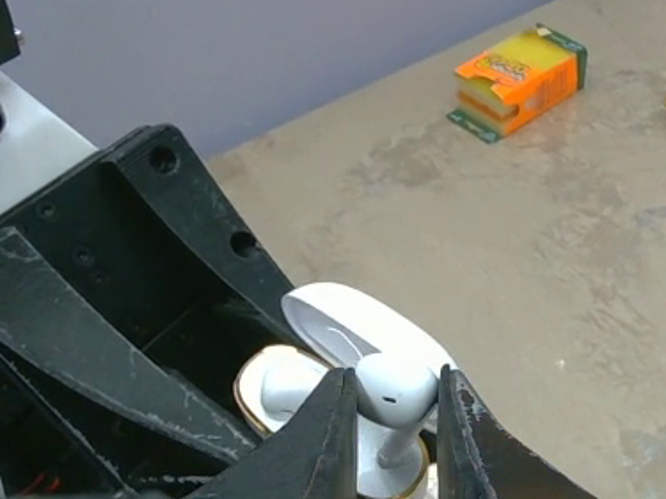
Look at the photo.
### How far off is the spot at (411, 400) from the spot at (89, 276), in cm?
About 10.4 cm.

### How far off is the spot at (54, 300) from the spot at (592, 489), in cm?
About 37.1 cm.

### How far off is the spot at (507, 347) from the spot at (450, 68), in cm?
About 38.9 cm.

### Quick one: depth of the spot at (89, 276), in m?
About 0.201 m.

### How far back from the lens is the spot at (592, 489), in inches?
About 16.8 in.

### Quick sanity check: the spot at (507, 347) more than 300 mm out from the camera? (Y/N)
Y.

